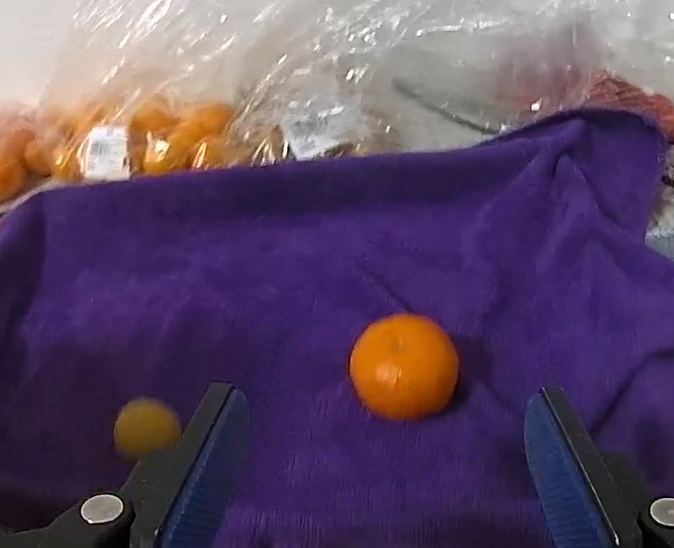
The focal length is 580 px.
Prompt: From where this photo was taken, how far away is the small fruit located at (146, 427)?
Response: Roughly 206 mm from the viewpoint.

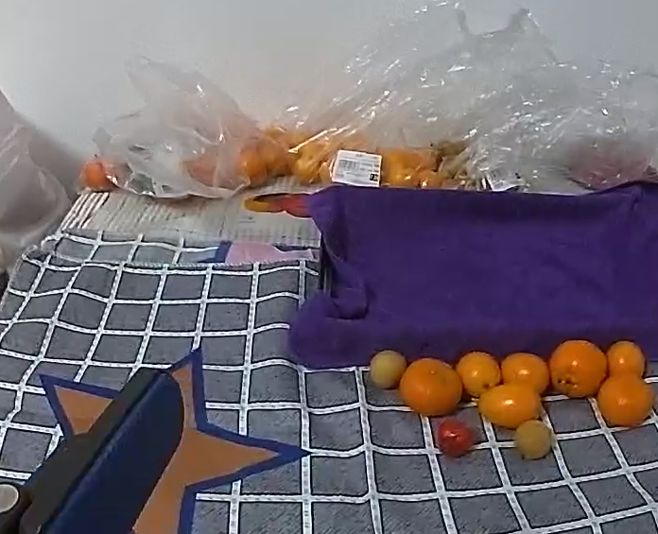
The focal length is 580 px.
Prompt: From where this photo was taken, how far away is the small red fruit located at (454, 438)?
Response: Roughly 350 mm from the viewpoint.

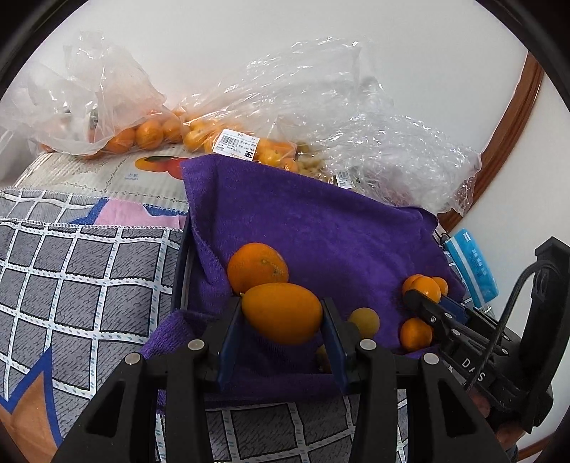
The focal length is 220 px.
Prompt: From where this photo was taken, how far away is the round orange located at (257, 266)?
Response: Roughly 134 mm from the viewpoint.

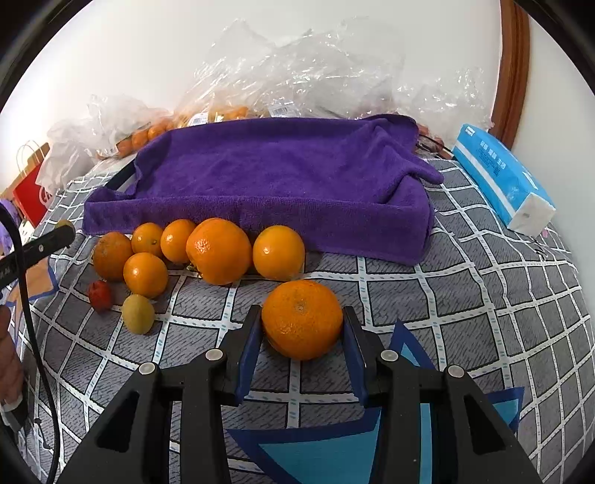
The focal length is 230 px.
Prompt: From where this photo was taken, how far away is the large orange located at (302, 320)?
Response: Roughly 92 mm from the viewpoint.

